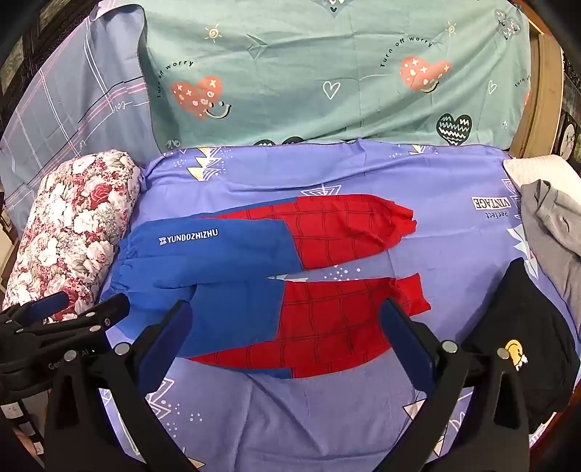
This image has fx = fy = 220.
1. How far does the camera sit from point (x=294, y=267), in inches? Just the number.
12.8
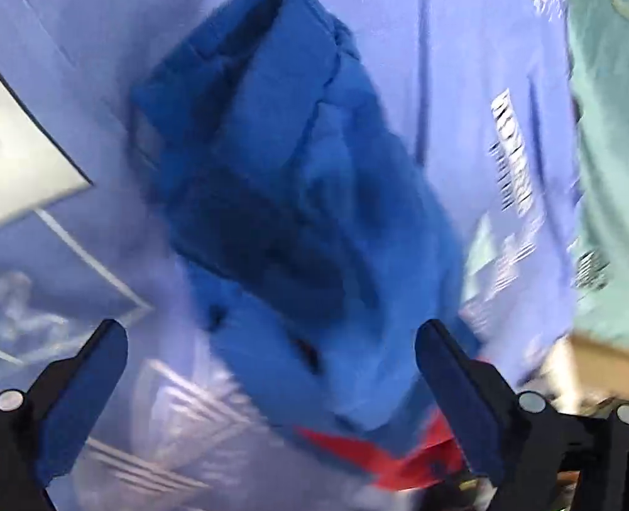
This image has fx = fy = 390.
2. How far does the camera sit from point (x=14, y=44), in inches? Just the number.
3.4
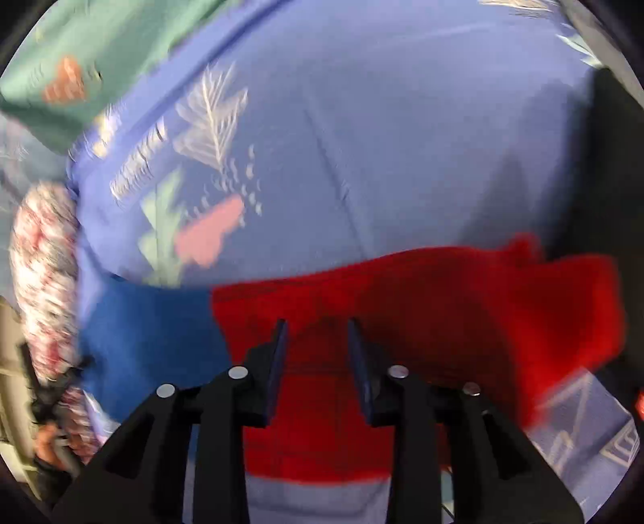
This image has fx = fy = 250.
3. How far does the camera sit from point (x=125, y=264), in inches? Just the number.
10.7
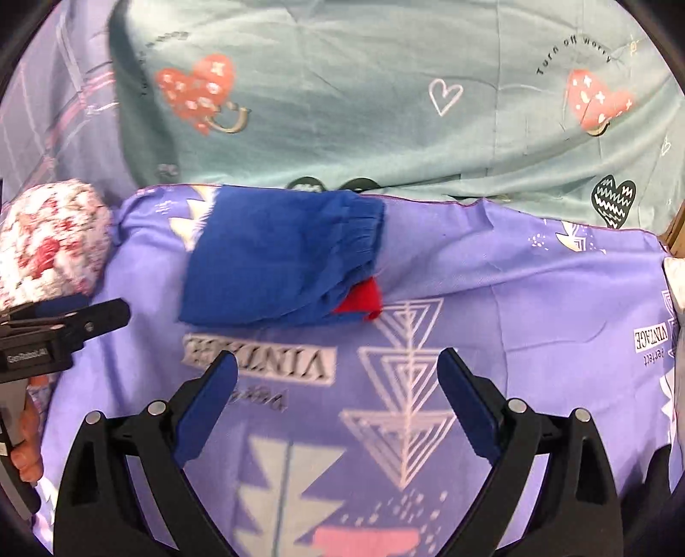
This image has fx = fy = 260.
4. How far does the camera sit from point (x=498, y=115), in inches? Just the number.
8.8
